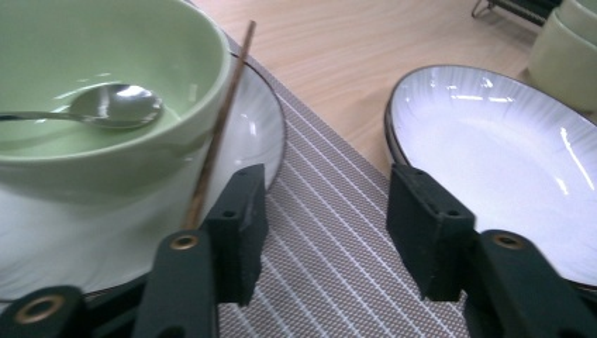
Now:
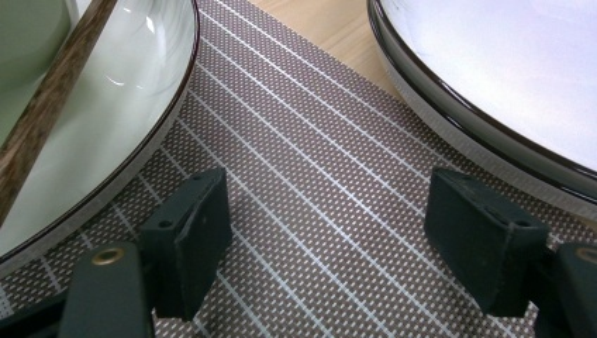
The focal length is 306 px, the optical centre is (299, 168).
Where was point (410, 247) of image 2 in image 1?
[401, 279]
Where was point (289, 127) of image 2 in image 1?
[326, 193]
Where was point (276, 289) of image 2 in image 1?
[324, 297]
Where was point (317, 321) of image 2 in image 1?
[349, 318]
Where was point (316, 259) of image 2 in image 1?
[347, 281]
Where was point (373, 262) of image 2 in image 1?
[380, 286]
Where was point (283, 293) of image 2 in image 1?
[328, 300]
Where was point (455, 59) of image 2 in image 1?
[431, 163]
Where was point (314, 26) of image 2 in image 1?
[340, 123]
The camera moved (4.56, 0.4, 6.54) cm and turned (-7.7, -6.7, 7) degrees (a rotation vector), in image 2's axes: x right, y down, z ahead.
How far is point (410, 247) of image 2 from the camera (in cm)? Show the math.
Same point in image 1: (401, 279)
Lens distortion: small
Without the rotation = (401, 279) rotated by (7.7, 6.7, -7) degrees = (449, 223)
Parallax in x = 449 − 410 = 39 px
Pixels from centre = 449 − 299 = 150 px
Depth = (focal length × move right − pixels from centre × move ahead) / parallax = (306 × 4.56 − 150 × 6.54) / 39 = (1395.36 − 981) / 39 = 414.36 / 39 = 10.6 cm
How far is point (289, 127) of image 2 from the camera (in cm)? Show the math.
Same point in image 1: (326, 193)
Lens distortion: small
Without the rotation = (326, 193) rotated by (7.7, 6.7, -7) degrees = (363, 146)
Parallax in x = 363 − 289 = 74 px
Pixels from centre = 363 − 299 = 64 px
Depth = (focal length × move right − pixels from centre × move ahead) / parallax = (306 × 4.56 − 64 × 6.54) / 74 = (1395.36 − 418.56) / 74 = 976.8 / 74 = 13.2 cm
